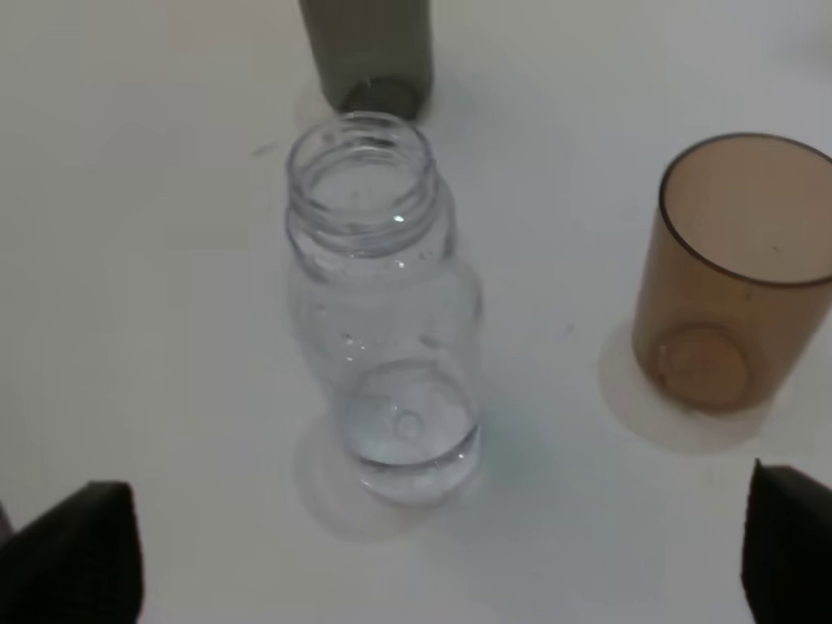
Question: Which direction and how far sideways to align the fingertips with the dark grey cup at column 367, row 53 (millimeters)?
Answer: 19 mm left

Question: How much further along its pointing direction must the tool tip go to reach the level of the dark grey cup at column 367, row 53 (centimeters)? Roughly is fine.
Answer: Around 33 cm

